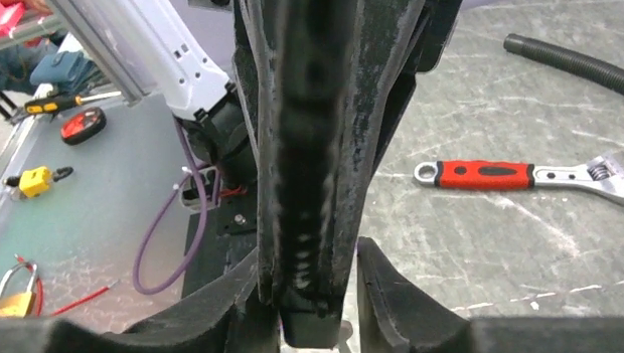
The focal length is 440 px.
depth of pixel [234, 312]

The camera is 0.082 metres from pixel [234, 312].

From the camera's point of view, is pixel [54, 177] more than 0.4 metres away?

yes

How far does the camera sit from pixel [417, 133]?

Estimated at 0.578 metres.

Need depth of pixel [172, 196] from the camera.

About 0.636 metres from the camera.

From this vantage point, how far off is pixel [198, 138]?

Looks like 0.506 metres.

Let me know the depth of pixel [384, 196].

About 0.530 metres.

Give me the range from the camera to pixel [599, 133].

0.491 metres, roughly.

